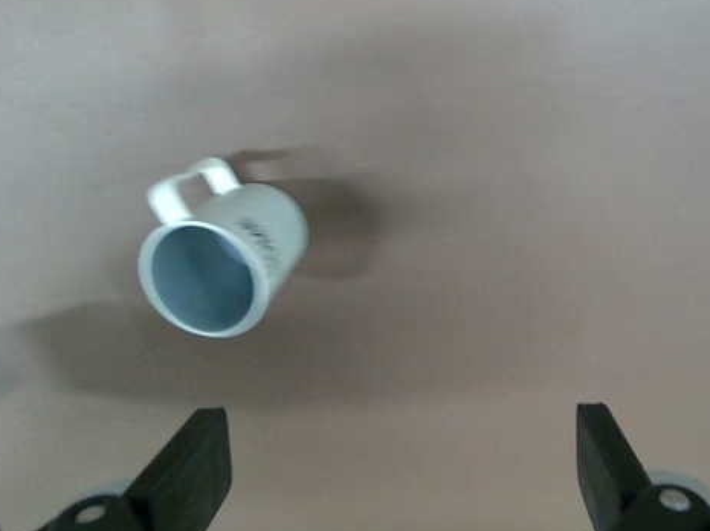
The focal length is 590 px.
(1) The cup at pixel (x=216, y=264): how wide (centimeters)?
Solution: ~8.6 centimeters
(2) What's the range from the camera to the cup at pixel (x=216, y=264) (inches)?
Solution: ~17.3 inches
